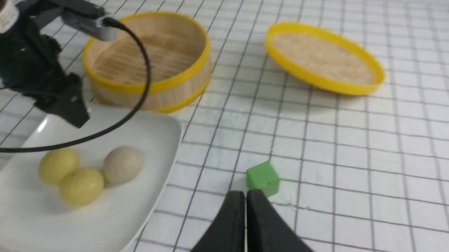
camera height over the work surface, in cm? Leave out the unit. 38.7
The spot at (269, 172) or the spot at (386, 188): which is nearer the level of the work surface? spot at (386, 188)
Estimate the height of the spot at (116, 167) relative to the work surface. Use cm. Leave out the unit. 4.2
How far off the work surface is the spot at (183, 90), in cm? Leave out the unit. 3.8
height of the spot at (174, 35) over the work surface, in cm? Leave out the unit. 3.4
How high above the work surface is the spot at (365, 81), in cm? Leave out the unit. 1.8
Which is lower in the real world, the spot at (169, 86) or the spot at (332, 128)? spot at (332, 128)
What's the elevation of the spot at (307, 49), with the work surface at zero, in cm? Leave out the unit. 2.9
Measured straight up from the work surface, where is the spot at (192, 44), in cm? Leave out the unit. 3.7
